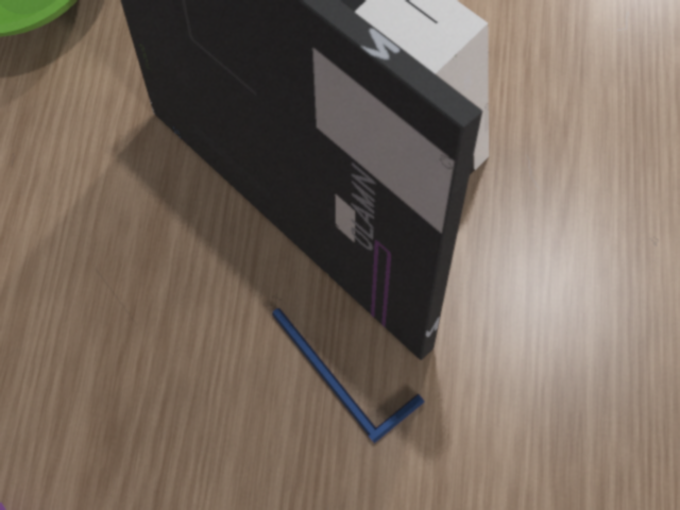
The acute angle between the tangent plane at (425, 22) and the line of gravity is 90 deg.
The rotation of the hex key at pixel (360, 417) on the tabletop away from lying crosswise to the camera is 52 deg.
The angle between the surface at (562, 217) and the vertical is 90 deg.
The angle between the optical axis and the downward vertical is 23 deg.
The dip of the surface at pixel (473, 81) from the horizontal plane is 90 deg.
